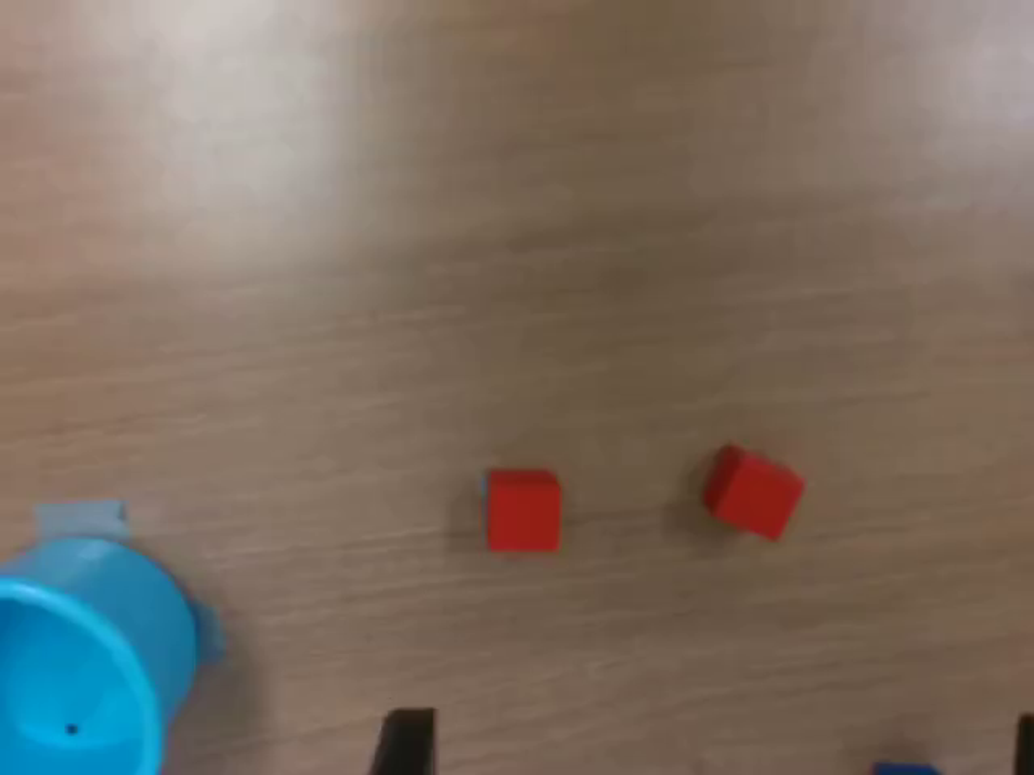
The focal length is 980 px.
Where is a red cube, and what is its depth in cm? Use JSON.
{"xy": [522, 499], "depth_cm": 35.8}
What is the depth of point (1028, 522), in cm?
39.5
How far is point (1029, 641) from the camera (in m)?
0.40
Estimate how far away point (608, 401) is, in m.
0.38
